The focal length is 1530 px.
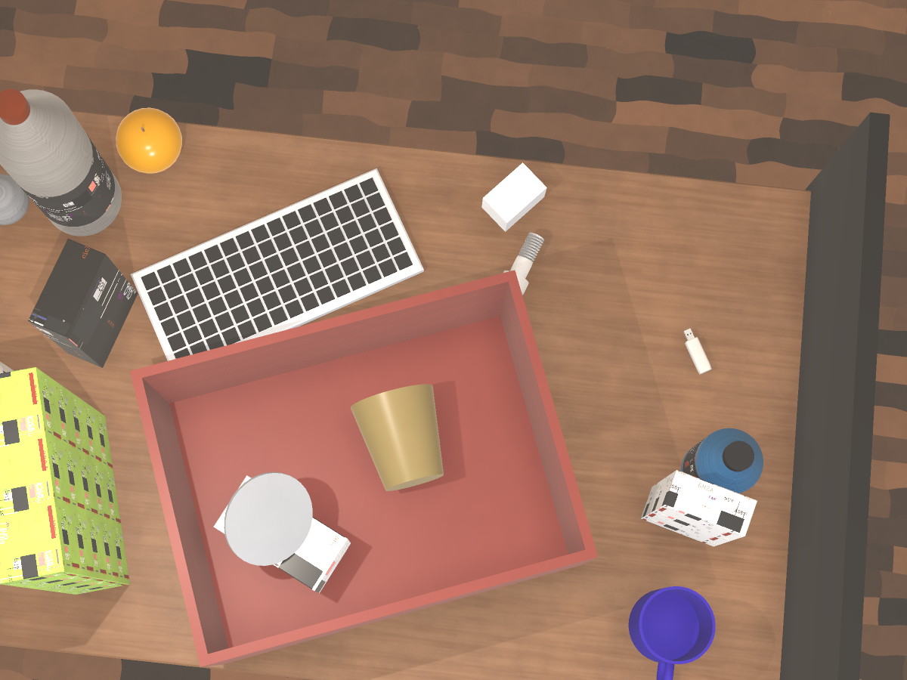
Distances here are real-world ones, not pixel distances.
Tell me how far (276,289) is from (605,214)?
0.383 m

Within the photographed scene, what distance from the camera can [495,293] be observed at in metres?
1.590

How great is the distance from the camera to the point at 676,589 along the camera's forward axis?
1591 mm

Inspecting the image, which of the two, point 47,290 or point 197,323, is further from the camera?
point 197,323

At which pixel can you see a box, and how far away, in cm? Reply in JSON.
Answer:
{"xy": [698, 509], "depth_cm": 150.9}

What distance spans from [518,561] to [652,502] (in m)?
0.162

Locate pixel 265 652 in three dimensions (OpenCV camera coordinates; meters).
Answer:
(-0.200, 0.333, 1.627)

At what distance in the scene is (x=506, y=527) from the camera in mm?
1668

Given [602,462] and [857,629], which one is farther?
[602,462]

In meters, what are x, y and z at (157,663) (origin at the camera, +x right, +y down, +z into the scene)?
(-0.459, 0.503, 2.370)

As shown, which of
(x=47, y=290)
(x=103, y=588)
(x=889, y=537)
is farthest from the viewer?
(x=889, y=537)

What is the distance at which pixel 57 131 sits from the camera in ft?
4.867

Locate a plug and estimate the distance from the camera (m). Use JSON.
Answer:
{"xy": [697, 352], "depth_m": 1.701}

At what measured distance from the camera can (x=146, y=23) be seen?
2.574m

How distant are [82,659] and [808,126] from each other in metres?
1.462

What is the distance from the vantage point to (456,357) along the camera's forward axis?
5.590 feet

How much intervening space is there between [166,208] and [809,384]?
29.25 inches

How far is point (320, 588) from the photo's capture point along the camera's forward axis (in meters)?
1.621

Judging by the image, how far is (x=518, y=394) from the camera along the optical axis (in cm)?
169.7
